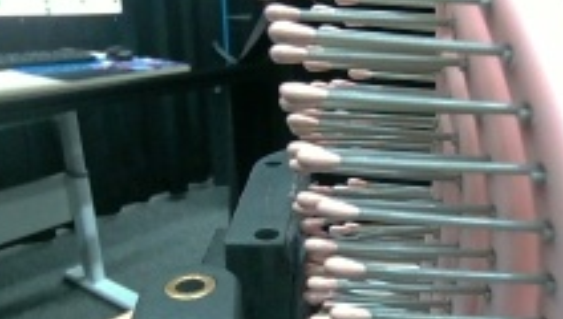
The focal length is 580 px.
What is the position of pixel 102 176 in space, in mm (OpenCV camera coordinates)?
(-712, 77, 2437)

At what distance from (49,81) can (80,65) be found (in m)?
0.24

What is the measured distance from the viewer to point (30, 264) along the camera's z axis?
213.3 cm

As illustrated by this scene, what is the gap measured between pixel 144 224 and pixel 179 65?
1085 millimetres

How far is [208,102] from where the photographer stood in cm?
268.8

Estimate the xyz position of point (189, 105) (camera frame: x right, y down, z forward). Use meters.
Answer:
(-0.390, -0.232, 2.642)

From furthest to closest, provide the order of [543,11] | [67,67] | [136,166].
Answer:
[136,166], [67,67], [543,11]

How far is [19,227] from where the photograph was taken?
1.78m

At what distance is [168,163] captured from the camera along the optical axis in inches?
103.64

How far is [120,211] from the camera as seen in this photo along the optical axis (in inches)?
100.77

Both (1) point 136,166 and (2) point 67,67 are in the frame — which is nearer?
(2) point 67,67

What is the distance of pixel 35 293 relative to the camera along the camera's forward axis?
1.92 meters

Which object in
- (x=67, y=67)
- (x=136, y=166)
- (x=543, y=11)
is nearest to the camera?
(x=543, y=11)

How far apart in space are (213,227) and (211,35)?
2.591 feet

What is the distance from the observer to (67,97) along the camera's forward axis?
1.21 meters

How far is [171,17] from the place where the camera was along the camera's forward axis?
8.145 feet

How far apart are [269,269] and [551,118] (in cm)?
4.4

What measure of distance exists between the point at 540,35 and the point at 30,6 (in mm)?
1802

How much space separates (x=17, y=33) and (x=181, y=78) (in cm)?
72.8

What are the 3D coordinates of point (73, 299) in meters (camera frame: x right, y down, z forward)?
(-0.655, 0.447, 1.887)

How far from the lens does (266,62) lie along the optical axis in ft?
5.06

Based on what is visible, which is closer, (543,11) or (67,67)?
(543,11)
